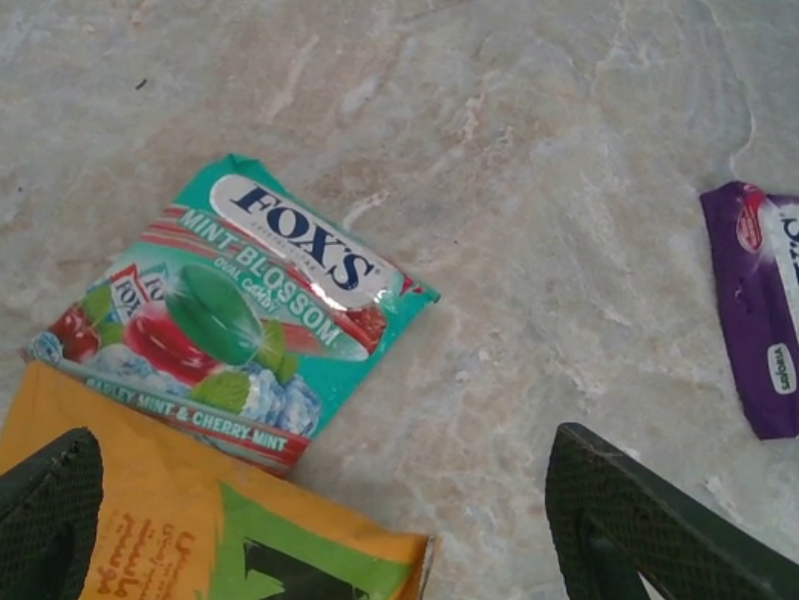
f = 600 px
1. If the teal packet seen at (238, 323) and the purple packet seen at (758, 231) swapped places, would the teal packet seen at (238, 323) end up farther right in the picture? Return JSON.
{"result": "yes"}
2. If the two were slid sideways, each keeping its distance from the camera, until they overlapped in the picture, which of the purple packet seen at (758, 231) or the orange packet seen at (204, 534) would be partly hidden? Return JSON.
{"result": "the purple packet"}
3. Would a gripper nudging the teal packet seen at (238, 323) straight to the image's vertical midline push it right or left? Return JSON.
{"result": "right"}
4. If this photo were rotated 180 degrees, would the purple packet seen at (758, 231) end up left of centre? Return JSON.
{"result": "yes"}
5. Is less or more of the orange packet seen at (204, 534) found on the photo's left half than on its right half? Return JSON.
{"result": "more"}
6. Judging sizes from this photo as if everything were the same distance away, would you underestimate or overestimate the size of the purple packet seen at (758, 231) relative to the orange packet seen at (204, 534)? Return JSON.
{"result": "underestimate"}
